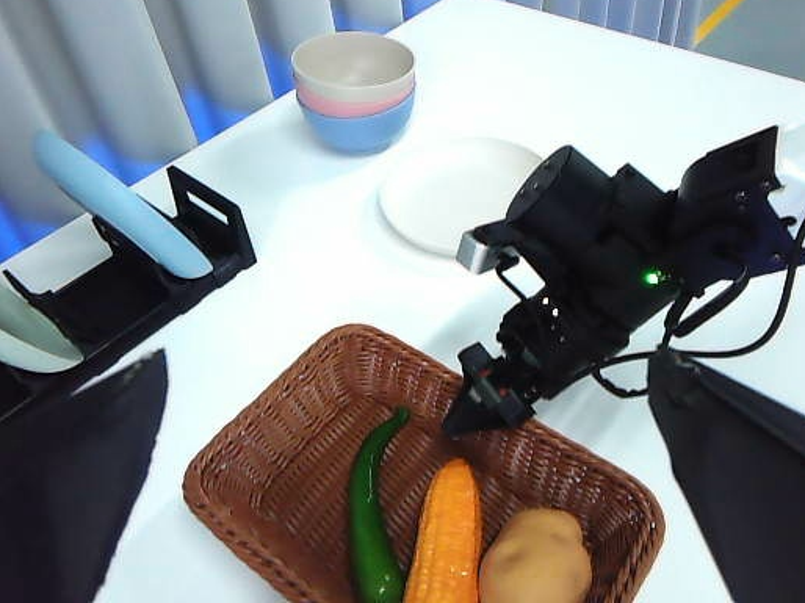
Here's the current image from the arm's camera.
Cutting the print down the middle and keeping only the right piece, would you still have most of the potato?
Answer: yes
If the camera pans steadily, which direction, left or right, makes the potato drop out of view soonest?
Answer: left
